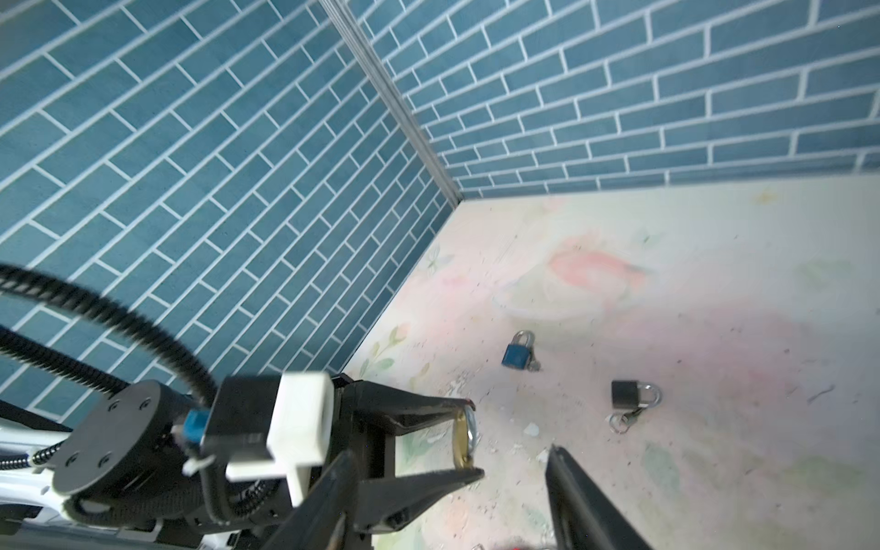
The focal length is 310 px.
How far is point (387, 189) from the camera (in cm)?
83.7
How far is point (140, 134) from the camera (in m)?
0.519
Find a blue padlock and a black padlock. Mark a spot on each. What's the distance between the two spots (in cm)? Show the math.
Blue padlock: at (514, 354), depth ≈ 49.4 cm
Black padlock: at (626, 394), depth ≈ 37.7 cm
Difference in the image plane ≈ 11.2 cm
Depth difference = 49.4 - 37.7 = 11.7 cm
Straight-line distance = √(difference in the image plane² + depth difference²) = √(11.2² + 11.7²) = 16.2 cm
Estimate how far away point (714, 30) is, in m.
0.393
